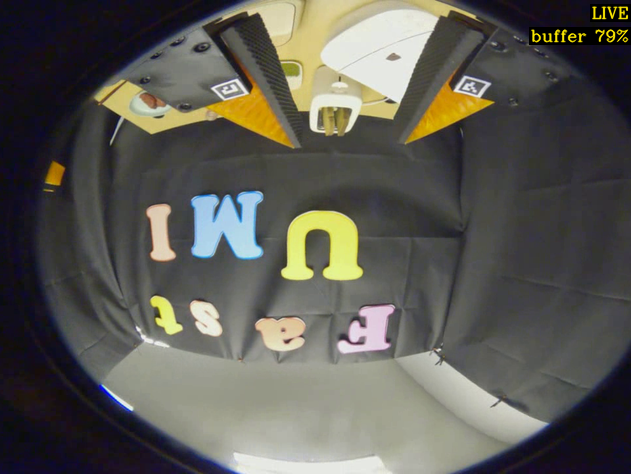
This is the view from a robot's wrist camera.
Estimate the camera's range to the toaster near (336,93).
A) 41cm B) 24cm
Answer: A)
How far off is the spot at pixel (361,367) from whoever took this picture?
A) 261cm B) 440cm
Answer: A)
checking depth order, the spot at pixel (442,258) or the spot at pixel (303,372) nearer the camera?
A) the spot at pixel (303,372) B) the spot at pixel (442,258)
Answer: B)
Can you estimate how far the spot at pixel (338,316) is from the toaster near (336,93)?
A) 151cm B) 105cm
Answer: B)
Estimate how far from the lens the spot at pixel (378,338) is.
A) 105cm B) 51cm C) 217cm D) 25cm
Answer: A)
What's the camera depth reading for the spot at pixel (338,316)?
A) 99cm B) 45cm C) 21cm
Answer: A)
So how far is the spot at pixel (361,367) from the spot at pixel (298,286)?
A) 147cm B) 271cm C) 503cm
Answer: B)
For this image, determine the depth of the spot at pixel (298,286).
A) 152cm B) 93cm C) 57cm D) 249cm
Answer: B)
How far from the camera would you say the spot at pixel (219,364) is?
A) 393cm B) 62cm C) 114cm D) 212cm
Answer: D)
